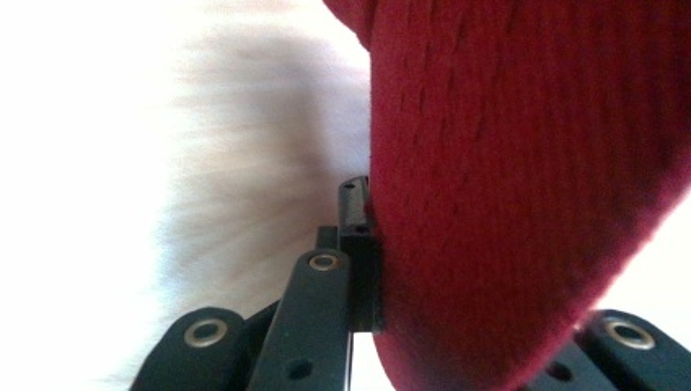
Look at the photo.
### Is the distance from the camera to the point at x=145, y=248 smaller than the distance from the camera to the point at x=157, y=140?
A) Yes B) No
A

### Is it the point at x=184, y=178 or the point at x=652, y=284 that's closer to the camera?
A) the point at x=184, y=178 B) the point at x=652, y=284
A

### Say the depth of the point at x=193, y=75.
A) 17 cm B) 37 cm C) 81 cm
A

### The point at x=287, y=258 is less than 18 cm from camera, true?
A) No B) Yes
B

